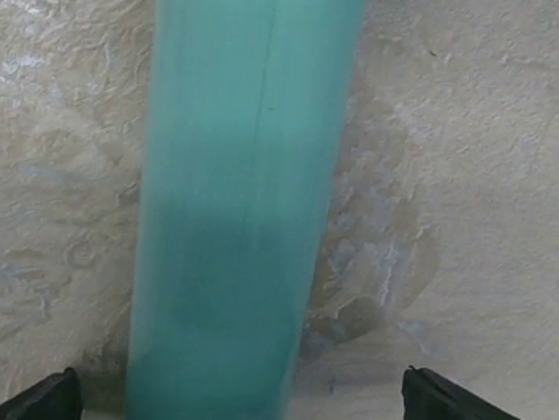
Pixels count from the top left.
Q: How far away from the viewer does pixel column 490, row 146 sit (centimeters)?
A: 15.6
Q: Distance, pixel column 490, row 146 to pixel column 13, row 156 (centimeters)?
A: 10.3
Q: Pixel column 312, row 248 from pixel column 463, row 270, distance (centimeters)?
A: 5.8
Q: what is distance of pixel column 312, row 248 to the camera
(Unit: centimeters)
A: 12.0
Q: How far off is pixel column 65, row 42 from pixel column 19, row 170 (centimeters)?
A: 2.7
Q: Camera distance of pixel column 65, row 42 (centimeters)?
A: 13.2
Q: Which is nearest the camera out of pixel column 236, row 222 and pixel column 19, row 170?
A: pixel column 236, row 222
Q: How much distance separates the camera from pixel column 463, row 270 (centimeters)?
A: 16.3
